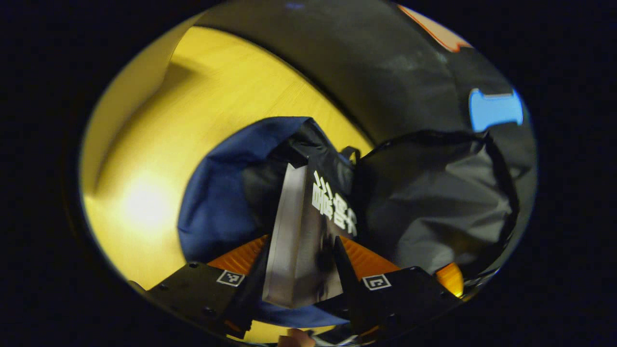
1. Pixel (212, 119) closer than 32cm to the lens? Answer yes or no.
yes
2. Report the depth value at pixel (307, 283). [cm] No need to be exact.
9cm
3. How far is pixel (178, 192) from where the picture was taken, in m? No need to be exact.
0.14m
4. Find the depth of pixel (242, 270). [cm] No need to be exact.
7cm
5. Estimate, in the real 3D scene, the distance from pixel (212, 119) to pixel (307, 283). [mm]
244mm
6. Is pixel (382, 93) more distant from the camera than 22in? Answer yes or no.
no
